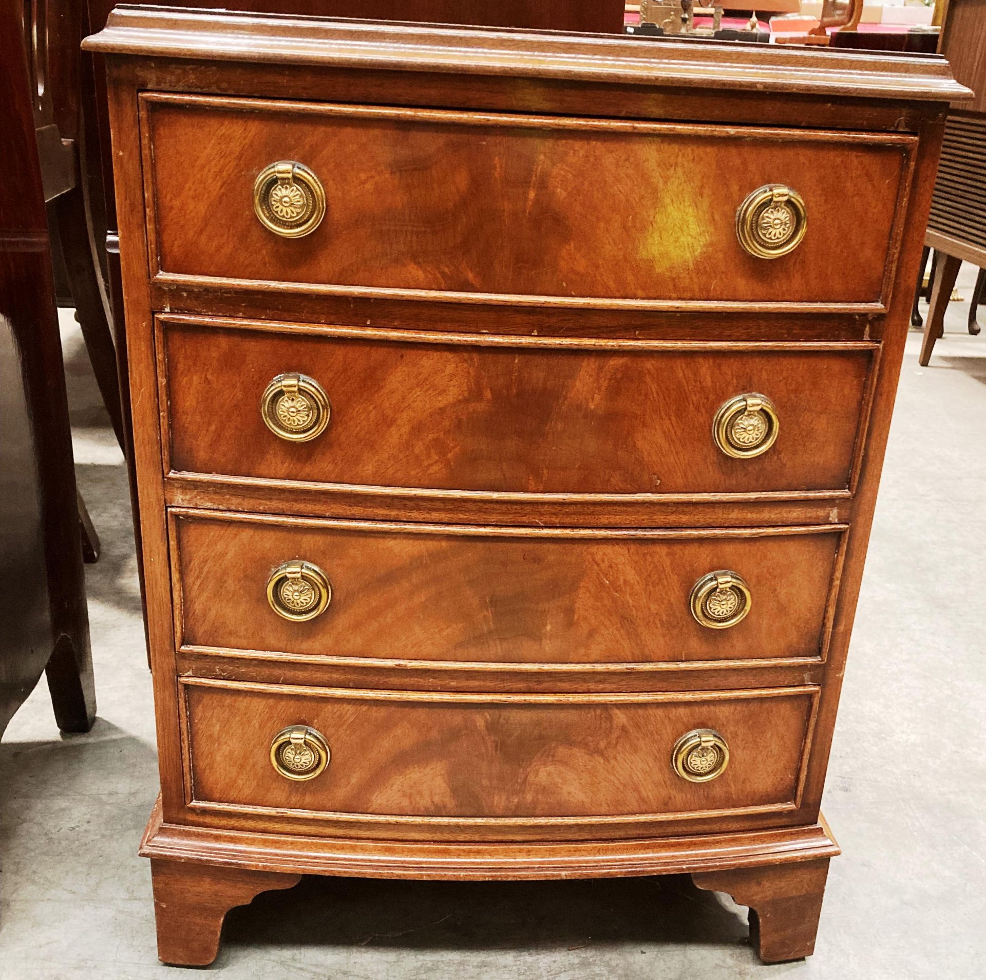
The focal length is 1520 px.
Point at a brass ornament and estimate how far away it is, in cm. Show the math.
Location: (289, 199)
Endpoints: (270, 165), (308, 234)
Size in pixels = √((308 - 270)² + (234 - 165)²) = 79 px
Actual size ≈ 4.6 cm
Depth = focal length × actual size / size in pixels = 1520 × 4.6 / 79 = 88.5 cm
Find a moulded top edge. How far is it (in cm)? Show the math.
Location: (517, 53)
Endpoints: (90, 39), (966, 95)
Size in pixels = √((966 - 90)² + (95 - 39)²) = 878 px
Actual size ≈ 50.1 cm
Depth = focal length × actual size / size in pixels = 1520 × 50.1 / 878 = 86.7 cm
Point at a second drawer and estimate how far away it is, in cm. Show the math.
Location: (510, 409)
Endpoints: (165, 399), (860, 419)
Size in pixels = √((860 - 165)² + (419 - 399)²) = 695 px
Actual size ≈ 43.3 cm
Depth = focal length × actual size / size in pixels = 1520 × 43.3 / 695 = 94.7 cm
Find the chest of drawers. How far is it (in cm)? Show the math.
Location: (501, 443)
Endpoints: (467, 879), (542, 36)
Size in pixels = √((542 - 467)² + (879 - 36)²) = 846 px
Actual size ≈ 53.0 cm
Depth = focal length × actual size / size in pixels = 1520 × 53.0 / 846 = 95.2 cm
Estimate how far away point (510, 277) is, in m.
0.915
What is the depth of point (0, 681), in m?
1.124
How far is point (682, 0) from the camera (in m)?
1.044
